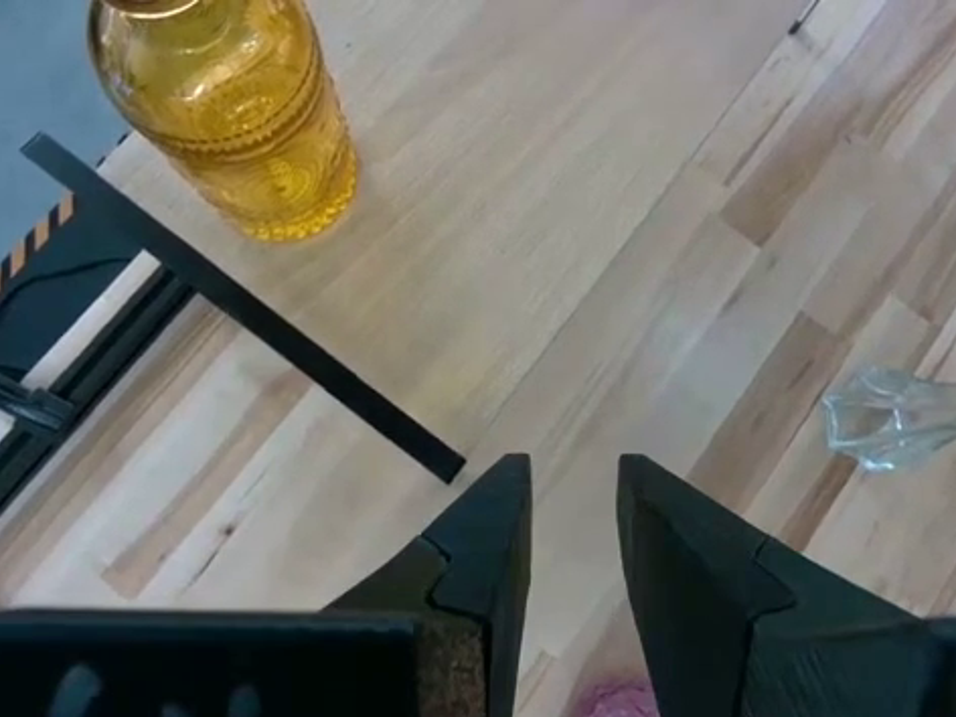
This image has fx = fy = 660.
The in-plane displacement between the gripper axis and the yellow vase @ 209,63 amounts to 0.098 metres left and 0.074 metres up.
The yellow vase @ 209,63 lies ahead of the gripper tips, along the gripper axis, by 0.102 metres.
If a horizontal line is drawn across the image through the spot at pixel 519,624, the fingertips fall above it.
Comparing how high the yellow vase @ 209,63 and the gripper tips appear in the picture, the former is higher.
